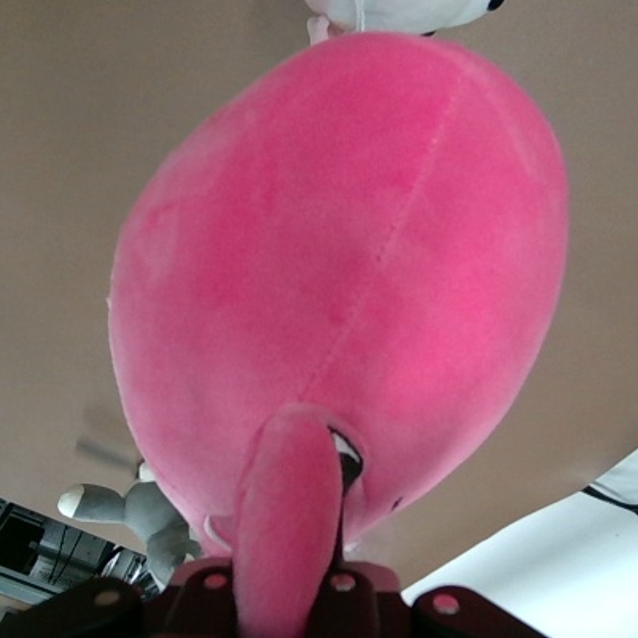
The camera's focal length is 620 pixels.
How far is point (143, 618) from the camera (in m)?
0.114
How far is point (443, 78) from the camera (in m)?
0.160
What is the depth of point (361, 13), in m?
0.282
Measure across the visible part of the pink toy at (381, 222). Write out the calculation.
True size ~ 14.5 cm
Endpoints: (175, 504), (495, 68)
Size in pixels = sqrt((495 - 175)**2 + (504 - 68)**2) = 541 px
